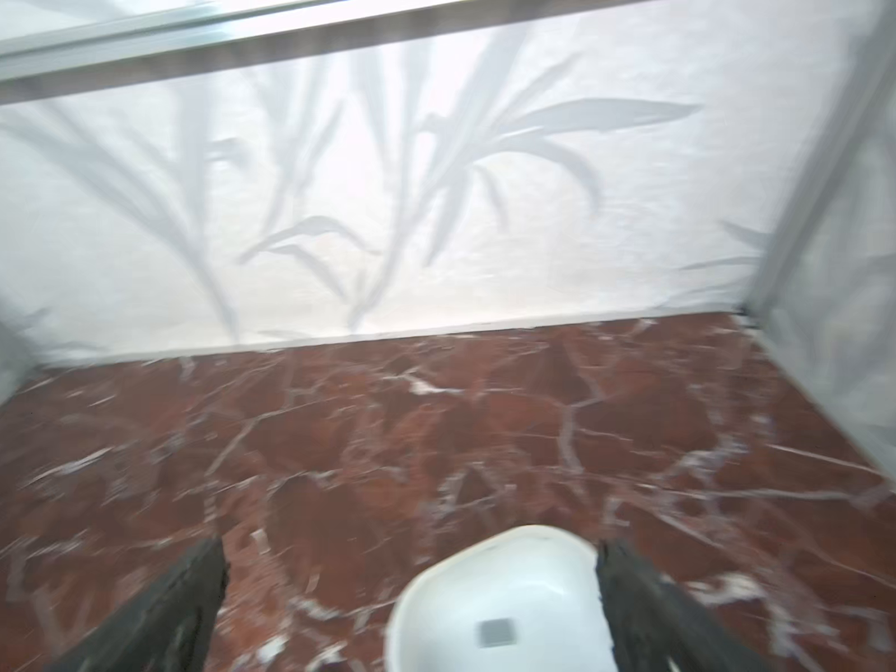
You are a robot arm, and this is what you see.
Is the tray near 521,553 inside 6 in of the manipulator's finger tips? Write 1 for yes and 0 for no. 0
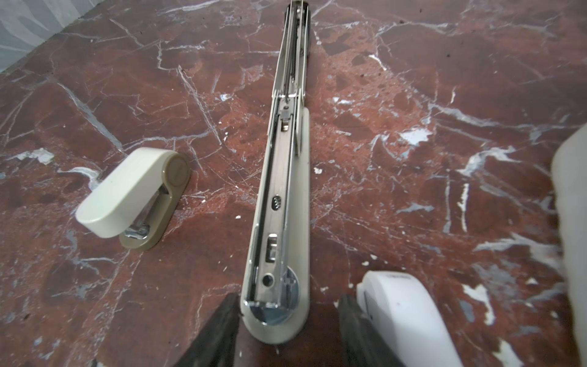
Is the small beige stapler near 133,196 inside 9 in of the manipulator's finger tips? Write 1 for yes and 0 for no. 1
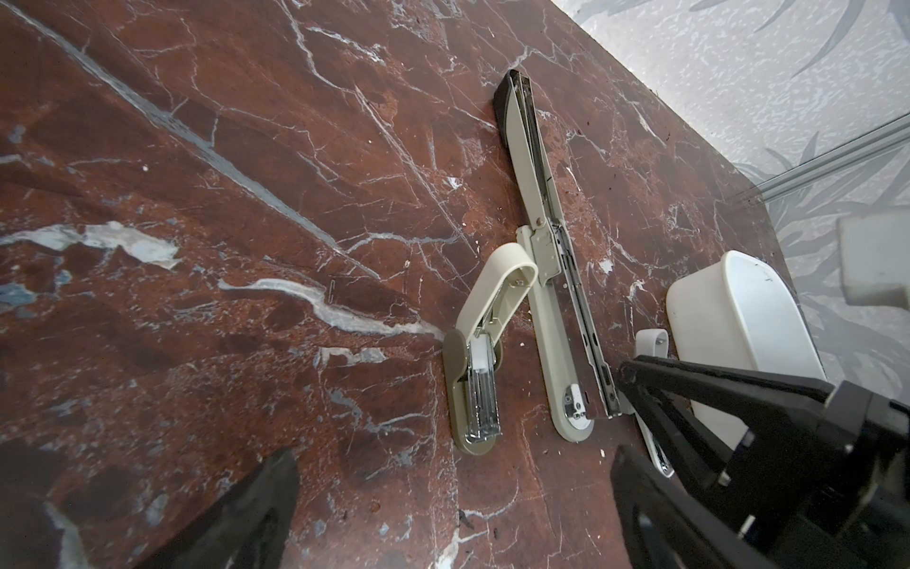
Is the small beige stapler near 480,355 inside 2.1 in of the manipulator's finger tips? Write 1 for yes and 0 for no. 0
